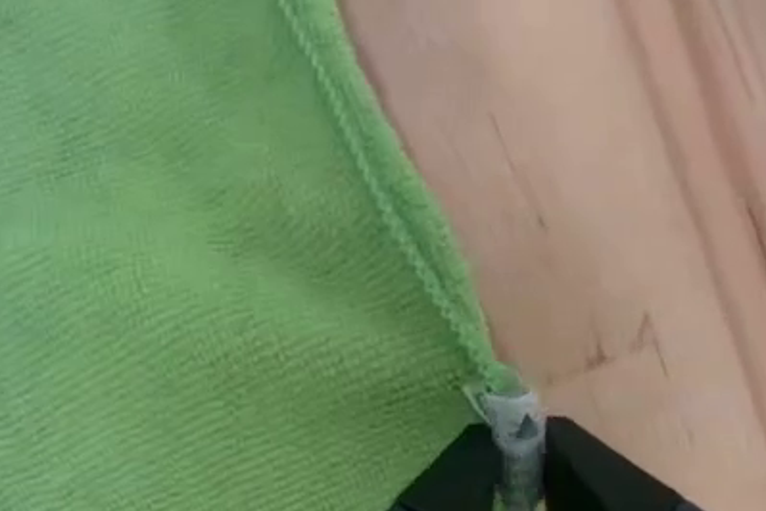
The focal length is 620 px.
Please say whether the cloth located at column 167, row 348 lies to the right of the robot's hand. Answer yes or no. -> No
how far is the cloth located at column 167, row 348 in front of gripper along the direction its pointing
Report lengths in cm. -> 2.8cm
